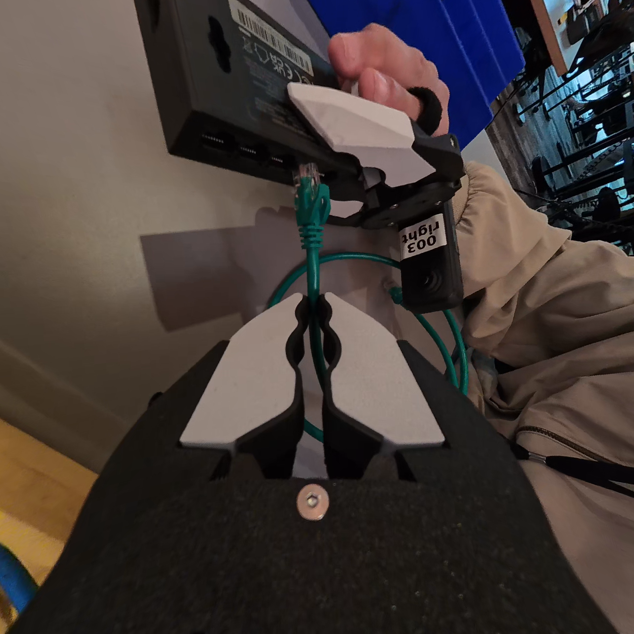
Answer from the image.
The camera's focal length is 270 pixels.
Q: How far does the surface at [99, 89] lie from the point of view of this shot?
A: 6.6 inches, roughly.
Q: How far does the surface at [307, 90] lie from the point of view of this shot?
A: 4.0 inches, roughly.
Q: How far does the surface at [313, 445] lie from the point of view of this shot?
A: 8.5 inches, roughly.
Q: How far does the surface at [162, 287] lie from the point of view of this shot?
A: 6.8 inches, roughly.
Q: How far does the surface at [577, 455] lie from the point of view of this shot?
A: 12.1 inches, roughly.
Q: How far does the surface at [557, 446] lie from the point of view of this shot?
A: 12.4 inches, roughly.
